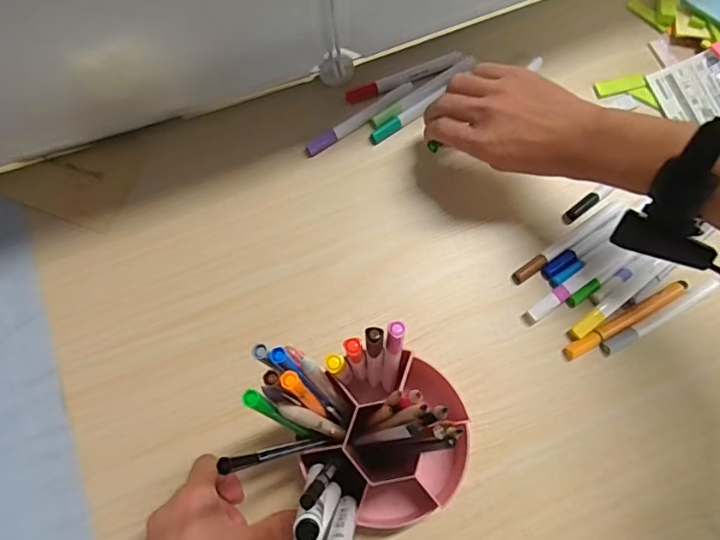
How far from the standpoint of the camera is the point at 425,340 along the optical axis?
0.461 metres

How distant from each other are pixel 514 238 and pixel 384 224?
0.408ft

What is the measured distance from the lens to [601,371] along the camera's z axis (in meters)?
0.451

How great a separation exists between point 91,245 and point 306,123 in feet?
0.785

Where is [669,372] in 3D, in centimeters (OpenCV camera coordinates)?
(26.9, 8.9, 44.2)

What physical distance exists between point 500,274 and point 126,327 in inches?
13.66

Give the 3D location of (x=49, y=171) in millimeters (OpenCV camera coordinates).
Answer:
(-307, -97, 503)

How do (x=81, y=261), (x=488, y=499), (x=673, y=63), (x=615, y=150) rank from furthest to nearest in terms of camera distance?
(x=673, y=63) → (x=81, y=261) → (x=488, y=499) → (x=615, y=150)

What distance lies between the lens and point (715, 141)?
1.120 feet

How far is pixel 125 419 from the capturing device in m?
0.447

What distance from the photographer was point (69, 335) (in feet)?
1.485

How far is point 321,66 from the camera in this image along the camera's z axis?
0.517 meters

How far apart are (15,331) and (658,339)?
22.61 inches

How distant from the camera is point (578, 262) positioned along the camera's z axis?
0.470 meters

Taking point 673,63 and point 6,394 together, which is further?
point 673,63

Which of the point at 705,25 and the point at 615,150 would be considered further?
the point at 705,25

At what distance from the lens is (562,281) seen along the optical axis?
1.524 ft

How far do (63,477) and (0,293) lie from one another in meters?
0.179

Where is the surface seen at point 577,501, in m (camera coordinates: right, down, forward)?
(0.182, 0.194, 0.427)

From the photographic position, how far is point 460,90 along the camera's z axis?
43.1 cm

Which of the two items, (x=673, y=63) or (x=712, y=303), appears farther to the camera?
(x=673, y=63)

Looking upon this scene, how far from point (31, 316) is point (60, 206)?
10.7 centimetres

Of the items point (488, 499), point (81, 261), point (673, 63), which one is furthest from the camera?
point (673, 63)
